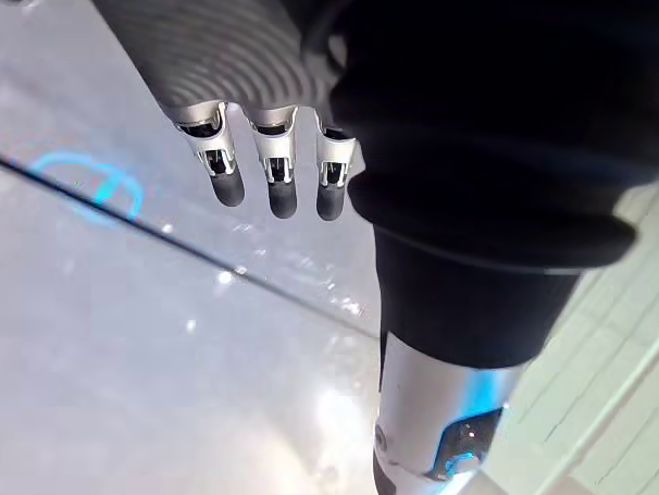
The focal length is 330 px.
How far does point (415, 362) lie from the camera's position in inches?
3.35

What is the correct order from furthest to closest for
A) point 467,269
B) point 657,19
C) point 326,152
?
1. point 326,152
2. point 467,269
3. point 657,19

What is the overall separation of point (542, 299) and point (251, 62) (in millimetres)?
80

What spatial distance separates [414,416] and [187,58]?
0.11 meters

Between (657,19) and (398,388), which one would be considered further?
(398,388)

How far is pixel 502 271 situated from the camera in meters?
0.06

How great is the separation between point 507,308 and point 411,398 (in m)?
0.04

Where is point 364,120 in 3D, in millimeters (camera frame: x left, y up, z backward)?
(-7, 24, -63)

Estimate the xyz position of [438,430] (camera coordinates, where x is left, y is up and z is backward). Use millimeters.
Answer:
(-33, -55, -96)

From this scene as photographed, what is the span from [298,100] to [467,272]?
0.06 meters

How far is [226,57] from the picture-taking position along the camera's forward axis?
77 millimetres

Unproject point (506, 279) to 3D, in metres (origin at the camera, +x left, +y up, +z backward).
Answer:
(-0.034, -0.006, -0.063)

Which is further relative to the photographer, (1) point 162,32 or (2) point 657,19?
(1) point 162,32

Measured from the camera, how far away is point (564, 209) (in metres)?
0.05

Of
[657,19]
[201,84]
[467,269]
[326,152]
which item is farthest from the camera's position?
[326,152]

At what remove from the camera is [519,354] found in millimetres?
73

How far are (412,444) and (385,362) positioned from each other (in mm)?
32

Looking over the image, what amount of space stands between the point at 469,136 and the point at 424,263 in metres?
0.03

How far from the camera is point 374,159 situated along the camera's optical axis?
67 millimetres

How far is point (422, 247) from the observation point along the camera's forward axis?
63 millimetres

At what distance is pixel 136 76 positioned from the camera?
189 mm

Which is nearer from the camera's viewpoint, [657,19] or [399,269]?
[657,19]

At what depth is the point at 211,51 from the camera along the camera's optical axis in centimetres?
7.6
